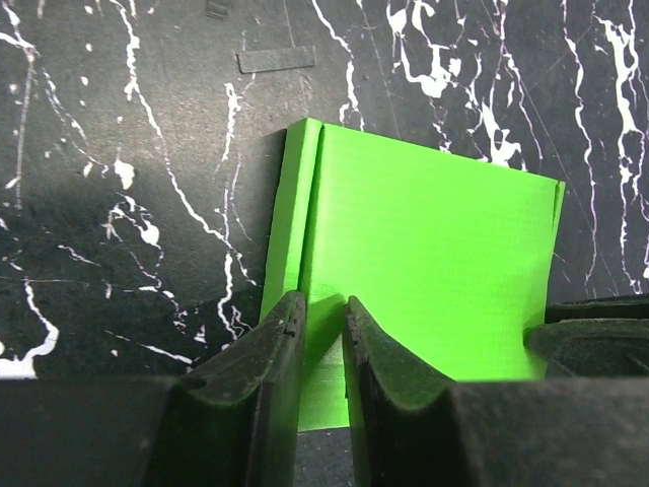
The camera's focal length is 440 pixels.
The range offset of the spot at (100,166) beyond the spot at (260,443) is 8 centimetres.
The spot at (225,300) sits 17 centimetres from the camera.
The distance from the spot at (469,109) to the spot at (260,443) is 18 centimetres.
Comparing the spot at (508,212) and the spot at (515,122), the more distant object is the spot at (515,122).
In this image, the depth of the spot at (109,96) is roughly 14 centimetres.
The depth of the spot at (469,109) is 20 centimetres.
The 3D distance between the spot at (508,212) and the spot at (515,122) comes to 6 centimetres.
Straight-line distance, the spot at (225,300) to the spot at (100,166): 6 centimetres.
